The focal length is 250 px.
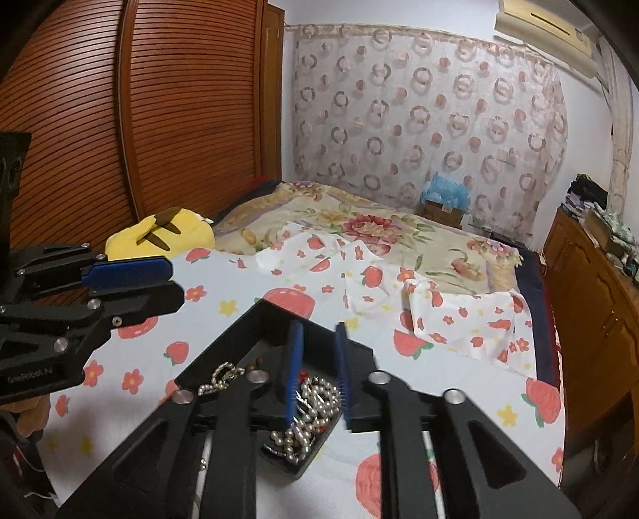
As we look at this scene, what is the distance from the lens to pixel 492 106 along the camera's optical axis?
1.138 metres

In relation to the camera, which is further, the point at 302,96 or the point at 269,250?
the point at 302,96

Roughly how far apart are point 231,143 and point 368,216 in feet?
2.516

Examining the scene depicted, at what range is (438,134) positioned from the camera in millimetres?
1487

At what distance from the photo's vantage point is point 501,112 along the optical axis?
1.119 m

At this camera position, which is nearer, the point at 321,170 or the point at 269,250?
the point at 269,250

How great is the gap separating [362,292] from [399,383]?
2.198ft

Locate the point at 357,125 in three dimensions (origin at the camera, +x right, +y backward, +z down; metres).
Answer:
(0.313, -1.732, -1.161)

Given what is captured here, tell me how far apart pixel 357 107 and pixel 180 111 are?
1441 mm

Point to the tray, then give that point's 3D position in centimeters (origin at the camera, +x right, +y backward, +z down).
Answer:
(272,315), at (-4.8, -25.1, 4.9)

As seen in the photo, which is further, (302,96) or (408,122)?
(302,96)

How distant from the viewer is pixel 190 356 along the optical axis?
25.0cm

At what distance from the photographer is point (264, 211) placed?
3.505 feet

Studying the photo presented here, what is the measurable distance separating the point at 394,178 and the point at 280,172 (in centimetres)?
106.3

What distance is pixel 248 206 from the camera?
3.550ft

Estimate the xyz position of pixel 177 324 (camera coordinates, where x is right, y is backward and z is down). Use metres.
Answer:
(-0.190, -0.288, 0.074)

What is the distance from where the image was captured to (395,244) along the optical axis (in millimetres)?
1004

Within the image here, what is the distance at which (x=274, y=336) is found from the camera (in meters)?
0.262
